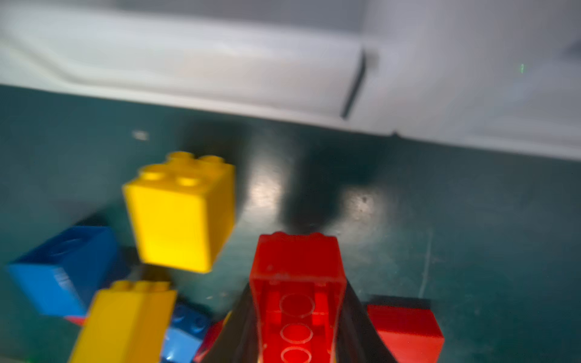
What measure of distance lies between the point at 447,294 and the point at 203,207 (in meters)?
0.15

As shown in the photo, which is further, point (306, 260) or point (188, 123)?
point (188, 123)

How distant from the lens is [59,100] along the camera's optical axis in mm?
108

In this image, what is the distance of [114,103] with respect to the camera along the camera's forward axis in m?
0.10

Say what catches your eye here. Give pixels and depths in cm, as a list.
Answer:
- square yellow brick (179,213): 8.5 cm
- long red brick (297,301): 7.1 cm

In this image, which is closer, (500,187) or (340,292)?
(340,292)

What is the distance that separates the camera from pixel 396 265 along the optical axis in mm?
121

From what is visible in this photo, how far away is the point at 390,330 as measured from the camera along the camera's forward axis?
11.9 centimetres

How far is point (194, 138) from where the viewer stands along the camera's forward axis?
0.11 m

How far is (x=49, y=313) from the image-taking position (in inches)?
4.84

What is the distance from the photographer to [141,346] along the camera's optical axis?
4.67 inches

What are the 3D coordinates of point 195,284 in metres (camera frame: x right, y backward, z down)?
(-0.070, -0.148, 0.077)

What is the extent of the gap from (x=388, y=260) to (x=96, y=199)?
0.18m

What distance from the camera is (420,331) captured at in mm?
118

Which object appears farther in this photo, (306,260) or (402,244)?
(402,244)

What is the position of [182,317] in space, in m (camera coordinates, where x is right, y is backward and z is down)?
(-0.078, -0.146, 0.099)

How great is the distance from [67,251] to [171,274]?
5.8 cm

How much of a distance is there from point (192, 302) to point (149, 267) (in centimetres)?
4.1
